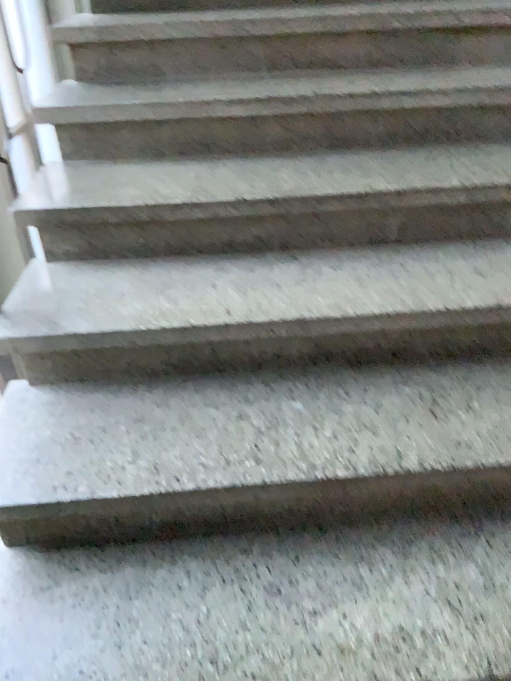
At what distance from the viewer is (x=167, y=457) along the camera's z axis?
3.70 feet

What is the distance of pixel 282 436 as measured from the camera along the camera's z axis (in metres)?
1.16

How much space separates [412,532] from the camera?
1.14 meters

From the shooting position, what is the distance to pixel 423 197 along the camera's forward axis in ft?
4.72

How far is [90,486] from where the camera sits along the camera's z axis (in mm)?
1065

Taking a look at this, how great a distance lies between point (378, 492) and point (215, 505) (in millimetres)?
315

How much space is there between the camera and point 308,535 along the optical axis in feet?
3.79

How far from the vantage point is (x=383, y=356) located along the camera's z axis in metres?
1.34

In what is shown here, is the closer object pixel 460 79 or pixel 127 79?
pixel 460 79

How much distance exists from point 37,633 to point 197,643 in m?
0.28

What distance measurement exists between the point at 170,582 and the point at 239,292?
0.63 m

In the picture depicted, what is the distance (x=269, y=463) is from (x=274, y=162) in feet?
2.91

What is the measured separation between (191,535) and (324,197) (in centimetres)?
86

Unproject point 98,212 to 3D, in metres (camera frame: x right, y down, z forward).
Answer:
(-0.38, -0.30, 1.40)

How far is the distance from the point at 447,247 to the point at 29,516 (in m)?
1.17

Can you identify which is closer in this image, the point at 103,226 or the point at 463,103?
the point at 103,226

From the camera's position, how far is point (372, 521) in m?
1.15

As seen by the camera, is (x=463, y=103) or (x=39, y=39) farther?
(x=39, y=39)

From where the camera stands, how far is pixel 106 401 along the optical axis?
4.21 ft

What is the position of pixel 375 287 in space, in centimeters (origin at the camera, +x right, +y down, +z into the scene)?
(28, -11, 134)

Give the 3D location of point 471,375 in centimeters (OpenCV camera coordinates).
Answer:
(50, 10, 132)

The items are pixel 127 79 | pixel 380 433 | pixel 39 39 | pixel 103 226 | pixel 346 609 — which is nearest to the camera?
pixel 346 609

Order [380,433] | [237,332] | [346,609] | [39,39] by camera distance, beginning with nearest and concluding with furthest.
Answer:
[346,609], [380,433], [237,332], [39,39]
